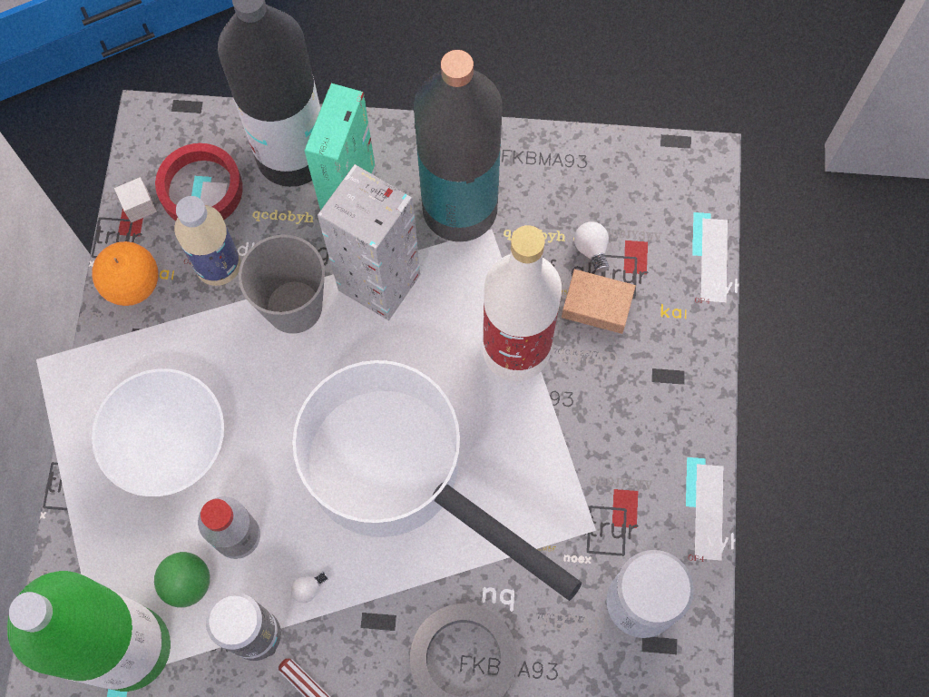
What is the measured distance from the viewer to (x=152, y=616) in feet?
4.13

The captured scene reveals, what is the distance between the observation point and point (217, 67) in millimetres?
2586

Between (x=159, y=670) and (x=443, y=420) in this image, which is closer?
(x=159, y=670)

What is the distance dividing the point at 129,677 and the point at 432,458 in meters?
0.38

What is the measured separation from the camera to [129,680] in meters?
1.22

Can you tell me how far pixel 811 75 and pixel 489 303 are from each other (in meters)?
1.60

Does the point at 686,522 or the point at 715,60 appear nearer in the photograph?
the point at 686,522

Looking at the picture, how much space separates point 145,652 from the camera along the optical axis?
1.21 metres

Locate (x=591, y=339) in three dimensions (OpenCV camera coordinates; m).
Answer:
(0.143, -0.010, 1.406)

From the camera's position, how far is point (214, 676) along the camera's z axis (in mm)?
1290

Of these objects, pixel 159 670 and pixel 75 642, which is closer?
pixel 75 642

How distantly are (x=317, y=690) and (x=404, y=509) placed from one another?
0.21m

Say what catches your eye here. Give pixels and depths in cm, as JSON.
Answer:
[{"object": "bottle", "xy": [229, 527], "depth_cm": 123.7}, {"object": "bulb", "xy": [307, 587], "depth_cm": 129.3}]

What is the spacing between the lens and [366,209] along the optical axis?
123.3 centimetres

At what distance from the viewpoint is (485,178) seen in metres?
1.31

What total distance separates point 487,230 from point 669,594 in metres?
0.48

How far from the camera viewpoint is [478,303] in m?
1.42

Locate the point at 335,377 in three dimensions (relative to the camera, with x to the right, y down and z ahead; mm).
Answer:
(-134, 30, 1299)
